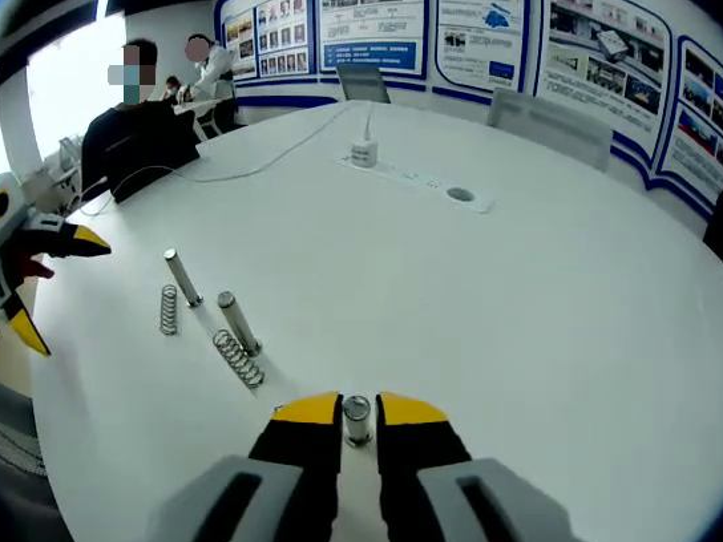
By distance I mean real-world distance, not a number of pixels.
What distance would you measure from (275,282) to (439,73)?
7.148 ft

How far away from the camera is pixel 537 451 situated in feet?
0.42

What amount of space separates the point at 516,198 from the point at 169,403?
1.605 ft

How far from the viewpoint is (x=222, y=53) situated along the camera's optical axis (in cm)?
154.6

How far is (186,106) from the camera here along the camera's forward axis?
1.66m

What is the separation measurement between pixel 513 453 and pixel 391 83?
251.6 centimetres

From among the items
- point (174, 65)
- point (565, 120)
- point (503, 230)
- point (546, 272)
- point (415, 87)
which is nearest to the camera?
point (546, 272)

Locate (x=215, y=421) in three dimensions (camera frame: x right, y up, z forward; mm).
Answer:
(-96, -101, 148)

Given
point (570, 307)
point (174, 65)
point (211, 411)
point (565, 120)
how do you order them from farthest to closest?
point (174, 65)
point (565, 120)
point (570, 307)
point (211, 411)

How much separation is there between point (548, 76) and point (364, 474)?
6.927 feet

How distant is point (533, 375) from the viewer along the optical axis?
0.566ft

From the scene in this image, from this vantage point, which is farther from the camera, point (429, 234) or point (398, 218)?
point (398, 218)

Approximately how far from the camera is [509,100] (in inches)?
27.03

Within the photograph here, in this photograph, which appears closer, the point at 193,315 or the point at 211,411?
the point at 211,411

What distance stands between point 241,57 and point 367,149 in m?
4.16

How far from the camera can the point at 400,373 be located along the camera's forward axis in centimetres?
18.1

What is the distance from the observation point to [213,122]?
1.85 meters

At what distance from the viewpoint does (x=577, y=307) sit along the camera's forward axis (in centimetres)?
21.8

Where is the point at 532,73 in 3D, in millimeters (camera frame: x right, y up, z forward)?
(1135, 1289, 1244)

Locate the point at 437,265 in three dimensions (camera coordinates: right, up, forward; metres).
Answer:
(0.074, 0.005, 0.263)

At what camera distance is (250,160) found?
486mm

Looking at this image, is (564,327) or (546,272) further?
(546,272)

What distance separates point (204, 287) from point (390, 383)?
0.19 m
